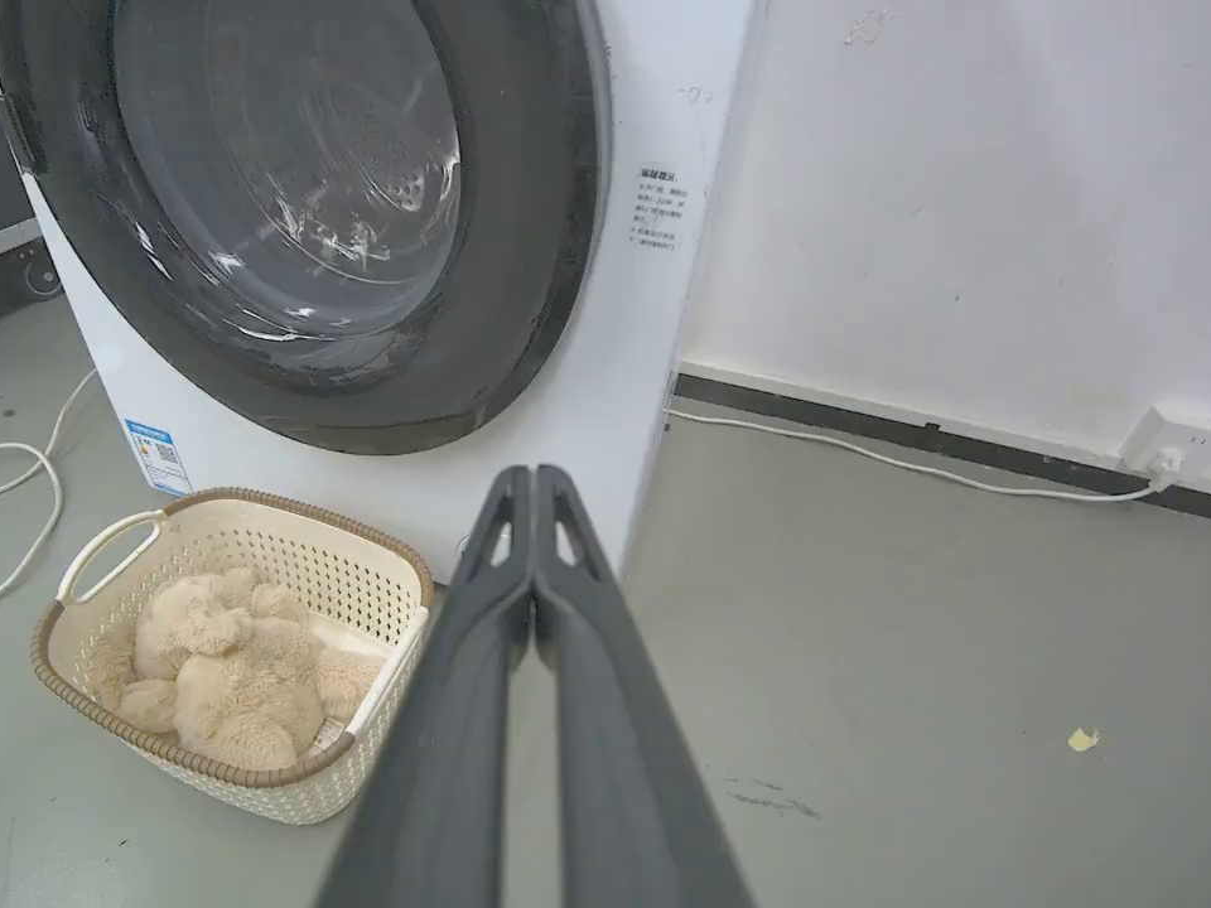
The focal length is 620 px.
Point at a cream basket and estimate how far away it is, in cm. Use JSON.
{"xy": [232, 527], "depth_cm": 64.8}
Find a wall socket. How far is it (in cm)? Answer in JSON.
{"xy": [1180, 426], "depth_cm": 79.3}
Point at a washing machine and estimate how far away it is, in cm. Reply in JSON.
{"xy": [372, 191], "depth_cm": 48.9}
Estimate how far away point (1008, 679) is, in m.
0.67
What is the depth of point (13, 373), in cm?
106.4
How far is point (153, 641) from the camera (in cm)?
55.3
